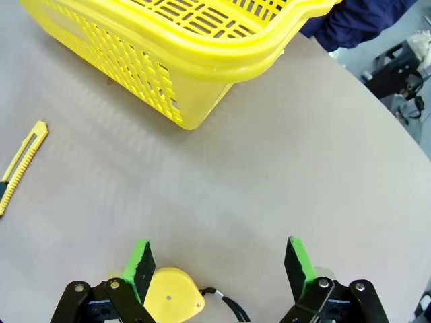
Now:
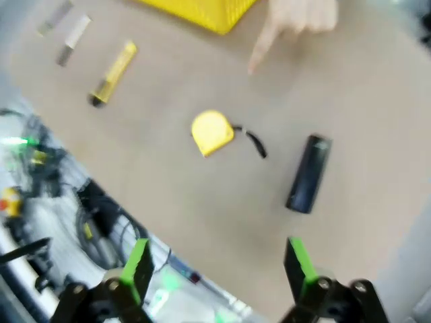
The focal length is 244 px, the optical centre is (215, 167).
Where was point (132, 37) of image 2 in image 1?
[45, 107]
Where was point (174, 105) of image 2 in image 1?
[104, 240]
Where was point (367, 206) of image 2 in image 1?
out of view
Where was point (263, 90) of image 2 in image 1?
[246, 226]
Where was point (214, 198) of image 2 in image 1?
out of view
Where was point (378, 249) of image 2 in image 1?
out of view
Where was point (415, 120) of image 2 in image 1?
[410, 235]
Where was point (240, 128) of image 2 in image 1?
[210, 285]
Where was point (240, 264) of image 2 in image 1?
out of view
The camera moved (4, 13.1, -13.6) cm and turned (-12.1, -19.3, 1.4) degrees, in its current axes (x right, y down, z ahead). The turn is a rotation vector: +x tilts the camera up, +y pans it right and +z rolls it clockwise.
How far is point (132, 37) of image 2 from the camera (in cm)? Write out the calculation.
Same point in image 1: (45, 107)
Lens distortion: too large to triangulate
Depth by eye ≈ 42.1 cm
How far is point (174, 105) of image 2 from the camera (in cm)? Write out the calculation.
Same point in image 1: (104, 240)
Lens distortion: too large to triangulate
Depth by eye ≈ 40.3 cm
